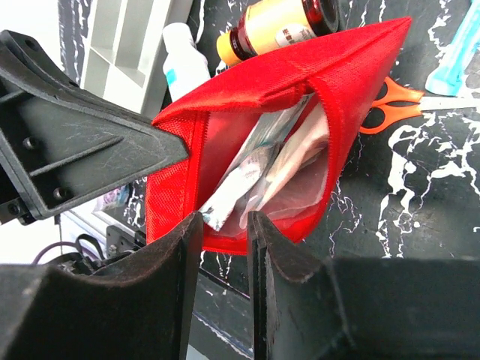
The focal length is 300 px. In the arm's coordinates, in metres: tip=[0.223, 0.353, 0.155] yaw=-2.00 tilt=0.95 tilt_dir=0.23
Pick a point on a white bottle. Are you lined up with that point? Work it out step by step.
White bottle: pixel (181, 66)
Spot straight below the gripper: (263, 203)
Offset right in the picture ≈ -0.140 m
Offset up in the picture ≈ 0.103 m
Picture right, in the arm's axes = (cos(yaw), sin(yaw)) = (cos(-2.00), sin(-2.00)) = (-0.416, -0.909)
Picture up, in the arm's axes = (-sin(yaw), cos(yaw)) = (0.909, -0.416)
Move = offset right × picture right + offset up × picture up = -0.140 × (-0.416, -0.909) + 0.103 × (0.909, -0.416) = (0.152, 0.084) m
New position = tip + move = (0.223, 0.353) + (0.152, 0.084) = (0.375, 0.437) m
Distance to move = √(0.152² + 0.084²) = 0.174 m
Lined up (within 0.02 m)? 0.174 ≥ 0.02, so no
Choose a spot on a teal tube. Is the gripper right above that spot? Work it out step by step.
Teal tube: pixel (457, 52)
Spot straight below the gripper: (263, 203)
Offset right in the picture ≈ 0.079 m
Offset up in the picture ≈ 0.093 m
Picture right, in the arm's axes = (cos(yaw), sin(yaw)) = (cos(-2.00), sin(-2.00)) = (-0.416, -0.909)
Picture up, in the arm's axes = (-sin(yaw), cos(yaw)) = (0.909, -0.416)
Move = offset right × picture right + offset up × picture up = 0.079 × (-0.416, -0.909) + 0.093 × (0.909, -0.416) = (0.052, -0.110) m
New position = tip + move = (0.223, 0.353) + (0.052, -0.110) = (0.275, 0.243) m
Distance to move = √(0.052² + (-0.110)²) = 0.122 m
Lined up (within 0.02 m)? 0.122 ≥ 0.02, so no
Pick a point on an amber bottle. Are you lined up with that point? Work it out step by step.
Amber bottle: pixel (277, 26)
Spot straight below the gripper: (263, 203)
Offset right in the picture ≈ -0.030 m (as if seen from straight overhead; perspective puts the point's pixel right of the landing spot)
Offset up in the picture ≈ 0.118 m
Picture right, in the arm's axes = (cos(yaw), sin(yaw)) = (cos(-2.00), sin(-2.00)) = (-0.416, -0.909)
Picture up, in the arm's axes = (-sin(yaw), cos(yaw)) = (0.909, -0.416)
Move = offset right × picture right + offset up × picture up = -0.030 × (-0.416, -0.909) + 0.118 × (0.909, -0.416) = (0.120, -0.022) m
New position = tip + move = (0.223, 0.353) + (0.120, -0.022) = (0.343, 0.331) m
Distance to move = √(0.120² + (-0.022)²) = 0.122 m
Lined up (within 0.02 m)? 0.122 ≥ 0.02, so no
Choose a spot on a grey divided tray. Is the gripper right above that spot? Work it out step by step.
Grey divided tray: pixel (121, 45)
Spot straight below the gripper: (263, 203)
Offset right in the picture ≈ -0.257 m
Offset up in the picture ≈ 0.143 m
Picture right, in the arm's axes = (cos(yaw), sin(yaw)) = (cos(-2.00), sin(-2.00)) = (-0.416, -0.909)
Picture up, in the arm's axes = (-sin(yaw), cos(yaw)) = (0.909, -0.416)
Move = offset right × picture right + offset up × picture up = -0.257 × (-0.416, -0.909) + 0.143 × (0.909, -0.416) = (0.237, 0.174) m
New position = tip + move = (0.223, 0.353) + (0.237, 0.174) = (0.460, 0.527) m
Distance to move = √(0.237² + 0.174²) = 0.294 m
Lined up (within 0.02 m)? 0.294 ≥ 0.02, so no
